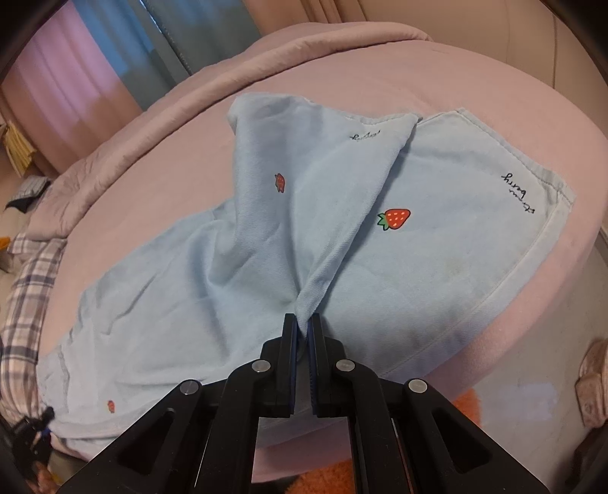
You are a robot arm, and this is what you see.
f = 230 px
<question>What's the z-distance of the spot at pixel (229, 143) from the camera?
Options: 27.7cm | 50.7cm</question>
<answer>27.7cm</answer>
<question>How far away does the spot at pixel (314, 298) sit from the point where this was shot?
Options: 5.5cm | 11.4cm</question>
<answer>11.4cm</answer>
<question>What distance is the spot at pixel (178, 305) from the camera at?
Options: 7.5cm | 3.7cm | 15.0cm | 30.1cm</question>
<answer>15.0cm</answer>
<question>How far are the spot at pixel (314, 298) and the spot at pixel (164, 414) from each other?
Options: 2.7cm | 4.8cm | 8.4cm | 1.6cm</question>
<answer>8.4cm</answer>
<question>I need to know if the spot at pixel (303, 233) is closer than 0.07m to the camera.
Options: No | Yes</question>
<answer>No</answer>
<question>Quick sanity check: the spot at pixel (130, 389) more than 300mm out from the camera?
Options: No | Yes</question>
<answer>No</answer>
